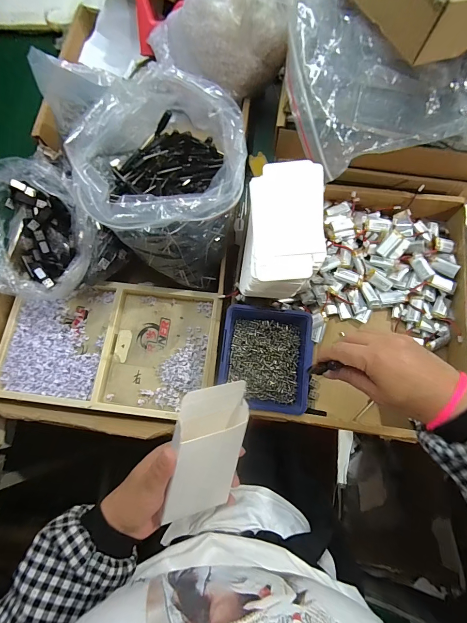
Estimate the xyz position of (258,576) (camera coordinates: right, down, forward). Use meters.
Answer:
(0.019, 0.193, 0.226)

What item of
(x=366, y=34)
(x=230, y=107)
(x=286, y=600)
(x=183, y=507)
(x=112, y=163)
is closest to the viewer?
(x=286, y=600)

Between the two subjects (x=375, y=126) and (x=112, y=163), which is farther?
(x=112, y=163)

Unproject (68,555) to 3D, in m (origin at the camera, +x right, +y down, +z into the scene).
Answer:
(-0.138, 0.203, 0.258)

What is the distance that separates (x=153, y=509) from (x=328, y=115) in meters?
0.49

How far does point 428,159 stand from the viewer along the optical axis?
1.551ft

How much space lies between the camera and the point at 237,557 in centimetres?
28.9

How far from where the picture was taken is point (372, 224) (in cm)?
50.0

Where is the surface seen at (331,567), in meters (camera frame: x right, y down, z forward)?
(0.104, 0.271, 0.329)

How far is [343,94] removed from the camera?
41.1cm

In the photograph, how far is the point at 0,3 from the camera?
0.74 metres

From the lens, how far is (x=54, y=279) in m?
0.49

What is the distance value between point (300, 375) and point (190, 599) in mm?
281

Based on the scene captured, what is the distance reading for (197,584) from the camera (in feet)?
0.72

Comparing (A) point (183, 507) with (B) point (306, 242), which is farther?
(B) point (306, 242)

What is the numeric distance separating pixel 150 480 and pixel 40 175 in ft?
1.32

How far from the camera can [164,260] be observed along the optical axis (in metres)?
0.44

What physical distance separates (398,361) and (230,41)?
1.694 feet

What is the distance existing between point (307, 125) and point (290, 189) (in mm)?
89

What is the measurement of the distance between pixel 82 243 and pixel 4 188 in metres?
0.14

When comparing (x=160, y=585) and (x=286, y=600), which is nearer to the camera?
(x=286, y=600)

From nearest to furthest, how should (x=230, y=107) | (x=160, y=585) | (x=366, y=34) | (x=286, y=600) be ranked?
(x=286, y=600) < (x=160, y=585) < (x=230, y=107) < (x=366, y=34)

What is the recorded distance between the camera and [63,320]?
503 mm
